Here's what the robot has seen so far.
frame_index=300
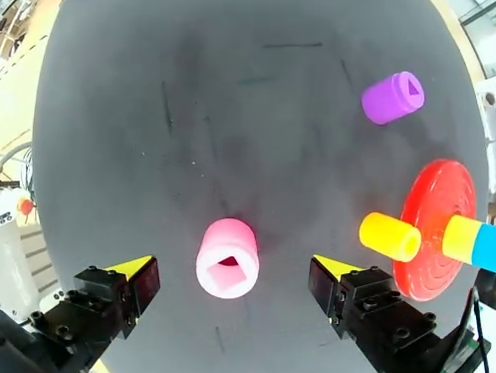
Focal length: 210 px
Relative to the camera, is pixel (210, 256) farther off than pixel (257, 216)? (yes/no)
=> no
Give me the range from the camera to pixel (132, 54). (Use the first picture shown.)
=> 14.4 cm
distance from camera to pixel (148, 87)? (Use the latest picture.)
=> 14.8 cm
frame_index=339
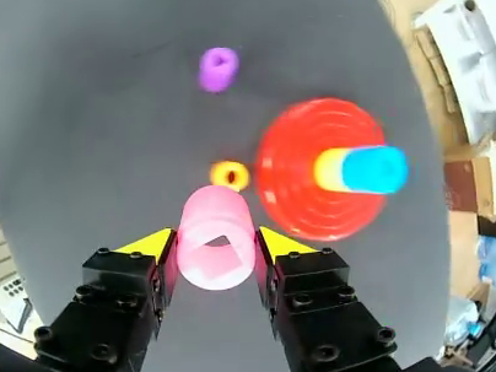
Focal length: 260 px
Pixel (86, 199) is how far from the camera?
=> 27.4 cm
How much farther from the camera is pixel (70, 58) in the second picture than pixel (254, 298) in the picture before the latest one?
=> 8.7 cm
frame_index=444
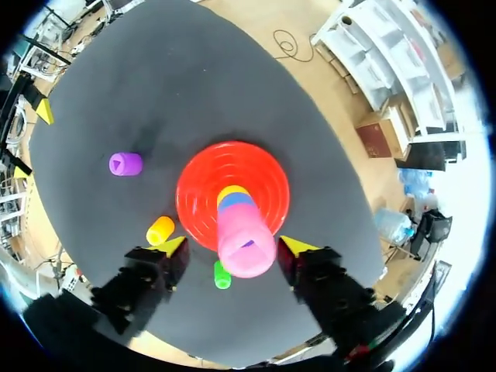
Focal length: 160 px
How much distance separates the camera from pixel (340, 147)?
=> 26.0 cm
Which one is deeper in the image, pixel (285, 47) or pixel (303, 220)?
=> pixel (285, 47)
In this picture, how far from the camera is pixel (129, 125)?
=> 22.3 cm
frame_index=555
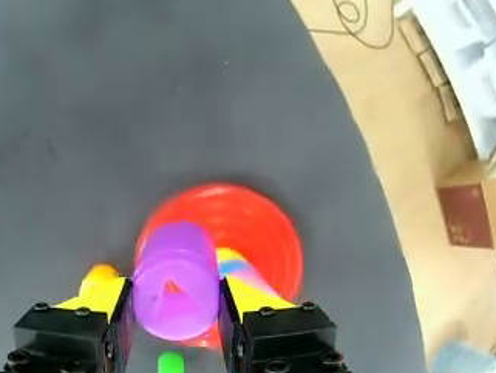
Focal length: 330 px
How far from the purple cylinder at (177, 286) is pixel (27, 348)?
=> 5.3 cm
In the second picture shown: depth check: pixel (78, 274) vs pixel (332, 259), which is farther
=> pixel (78, 274)
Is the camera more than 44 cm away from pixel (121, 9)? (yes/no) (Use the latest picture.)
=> no
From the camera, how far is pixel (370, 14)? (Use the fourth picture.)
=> 127.1 cm
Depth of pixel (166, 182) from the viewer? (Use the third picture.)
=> 24.0 cm
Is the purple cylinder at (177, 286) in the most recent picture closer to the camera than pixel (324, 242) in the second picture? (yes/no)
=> yes
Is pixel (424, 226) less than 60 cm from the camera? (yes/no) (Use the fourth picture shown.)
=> no
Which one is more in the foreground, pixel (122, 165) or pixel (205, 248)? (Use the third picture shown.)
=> pixel (122, 165)
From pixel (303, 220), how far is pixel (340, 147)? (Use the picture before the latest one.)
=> 15.4 cm
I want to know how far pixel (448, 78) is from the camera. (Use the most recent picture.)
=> 124.3 cm
